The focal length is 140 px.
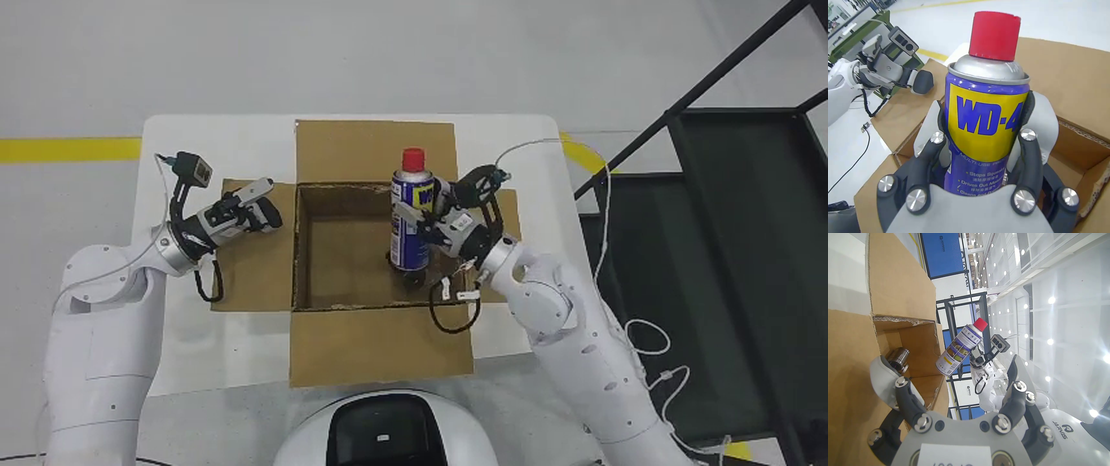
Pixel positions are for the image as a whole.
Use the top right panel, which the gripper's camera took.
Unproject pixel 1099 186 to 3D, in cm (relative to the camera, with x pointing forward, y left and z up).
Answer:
(15.4, -15.0, -8.2)

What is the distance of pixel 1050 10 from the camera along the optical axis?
147.7 centimetres

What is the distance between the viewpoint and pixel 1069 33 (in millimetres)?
1228

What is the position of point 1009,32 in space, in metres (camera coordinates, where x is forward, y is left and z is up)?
(0.081, -0.024, 0.051)

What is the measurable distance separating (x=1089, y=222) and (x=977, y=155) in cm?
15.3

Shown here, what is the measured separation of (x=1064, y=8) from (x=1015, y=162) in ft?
6.92

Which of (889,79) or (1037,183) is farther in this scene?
(889,79)

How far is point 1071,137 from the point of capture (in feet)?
0.69

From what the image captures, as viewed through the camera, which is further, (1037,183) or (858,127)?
(858,127)

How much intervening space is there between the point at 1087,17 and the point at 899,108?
1.88m

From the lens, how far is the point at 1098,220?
0.14 m

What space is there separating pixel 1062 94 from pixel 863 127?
2118 millimetres

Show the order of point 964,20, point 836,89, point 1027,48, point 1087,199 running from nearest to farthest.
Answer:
1. point 1087,199
2. point 1027,48
3. point 836,89
4. point 964,20

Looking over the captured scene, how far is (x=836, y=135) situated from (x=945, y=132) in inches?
102.58

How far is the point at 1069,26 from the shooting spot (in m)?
1.26

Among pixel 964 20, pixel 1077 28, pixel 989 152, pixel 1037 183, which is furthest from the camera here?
pixel 964 20

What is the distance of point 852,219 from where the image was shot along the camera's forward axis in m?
0.68

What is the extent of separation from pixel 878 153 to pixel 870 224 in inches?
56.34

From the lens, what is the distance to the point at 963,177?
0.12 m

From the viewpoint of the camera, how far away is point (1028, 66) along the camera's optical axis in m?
0.24

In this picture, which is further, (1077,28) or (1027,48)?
(1077,28)

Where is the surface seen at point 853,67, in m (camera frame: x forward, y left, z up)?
(0.306, 0.254, 0.106)

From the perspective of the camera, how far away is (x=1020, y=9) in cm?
173.3
